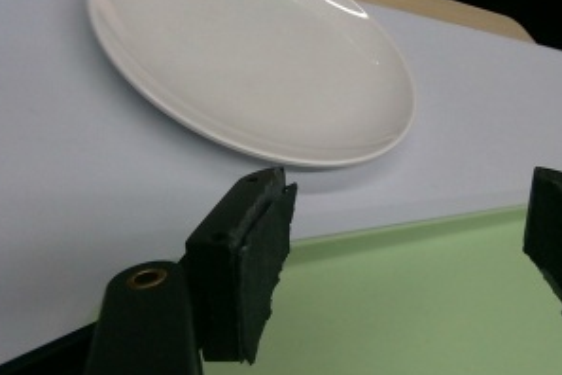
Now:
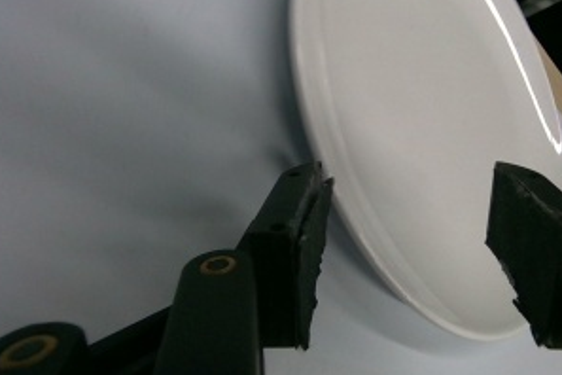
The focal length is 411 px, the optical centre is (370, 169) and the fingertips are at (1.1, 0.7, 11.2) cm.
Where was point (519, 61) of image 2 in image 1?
out of view
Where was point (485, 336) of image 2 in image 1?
[395, 140]
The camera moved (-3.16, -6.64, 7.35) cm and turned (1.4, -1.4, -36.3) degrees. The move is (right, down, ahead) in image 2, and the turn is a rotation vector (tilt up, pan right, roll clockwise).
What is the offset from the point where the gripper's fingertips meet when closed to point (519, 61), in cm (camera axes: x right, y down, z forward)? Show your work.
In image 1: out of view, so can't triangulate
Estimated depth ≈ 26.3 cm
Right of the camera = (x - centre x) · depth / focal length = (519 - 370) · 26.3 / 411 = 9.5 cm
Down from the camera = (y - centre y) · depth / focal length = (61 - 169) · 26.3 / 411 = -6.9 cm
Offset = (right, down, depth) - fingertips = (9.5, -6.9, 26.3) - (1.1, 0.7, 11.2) = (8.4, -7.6, 15.1) cm
Between the fingers? no
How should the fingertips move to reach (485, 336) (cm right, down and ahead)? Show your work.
In image 1: (395, 140)
Lens distortion: small
Corrected for the turn = (395, 140) rotated by (-1.4, 1.4, 36.3) degrees = (414, 173)
Parallax in y = 173 - 336 = -163 px
Pixels from centre = 173 - 169 = 4 px
Depth = (focal length · move down - pixels from centre · move ahead) / parallax = (411 · (-6.64) - 4 · 7.35) / (-163) = (-2729.04 - 29.4) / (-163) = -2758.44 / (-163) = 16.9 cm
Right of the camera = (x - centre x) · depth / focal length = (485 - 370) · 16.9 / 411 = 4.7 cm
Down from the camera = (y - centre y) · depth / focal length = (336 - 169) · 16.9 / 411 = 6.9 cm
Offset = (right, down, depth) - fingertips = (4.7, 6.9, 16.9) - (1.1, 0.7, 11.2) = (3.6, 6.2, 5.7) cm
Between the fingers? no
